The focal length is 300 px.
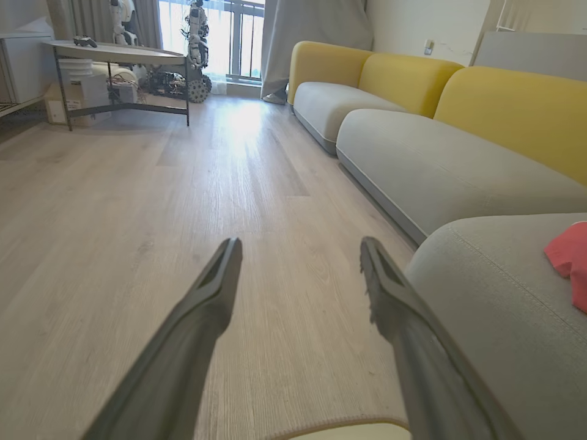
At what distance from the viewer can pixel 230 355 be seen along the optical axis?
0.665 m

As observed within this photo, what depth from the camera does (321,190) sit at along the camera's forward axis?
1.450 meters

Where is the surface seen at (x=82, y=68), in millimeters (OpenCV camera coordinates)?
(-1242, -896, 1743)

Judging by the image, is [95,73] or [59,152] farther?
[95,73]

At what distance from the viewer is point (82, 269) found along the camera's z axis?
83.6 cm

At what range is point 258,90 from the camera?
3262 millimetres

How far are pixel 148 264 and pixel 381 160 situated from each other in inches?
37.93

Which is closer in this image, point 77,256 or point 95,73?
point 77,256

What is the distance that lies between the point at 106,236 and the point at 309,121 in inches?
64.93

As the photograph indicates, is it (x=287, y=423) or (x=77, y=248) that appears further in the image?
(x=77, y=248)

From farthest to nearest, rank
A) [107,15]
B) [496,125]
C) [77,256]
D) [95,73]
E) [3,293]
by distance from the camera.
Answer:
[107,15] > [95,73] > [496,125] > [77,256] > [3,293]

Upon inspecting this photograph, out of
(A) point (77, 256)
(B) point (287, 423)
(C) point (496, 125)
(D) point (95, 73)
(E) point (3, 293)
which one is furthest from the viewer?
(D) point (95, 73)

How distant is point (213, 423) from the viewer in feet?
1.793

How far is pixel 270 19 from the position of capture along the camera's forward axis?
2.986 meters

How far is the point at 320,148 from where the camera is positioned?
2.016m

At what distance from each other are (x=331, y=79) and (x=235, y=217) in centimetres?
204.3

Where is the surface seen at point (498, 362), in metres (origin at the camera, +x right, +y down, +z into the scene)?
(0.321, 0.224, 0.450)

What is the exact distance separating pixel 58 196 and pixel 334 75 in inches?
90.68

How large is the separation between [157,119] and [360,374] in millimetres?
2191

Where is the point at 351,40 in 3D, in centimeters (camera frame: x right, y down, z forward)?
(59.9, -188.2, 301.6)

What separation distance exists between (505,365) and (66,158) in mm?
1796

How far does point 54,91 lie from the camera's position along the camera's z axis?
172.9 centimetres

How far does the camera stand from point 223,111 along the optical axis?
102.47 inches
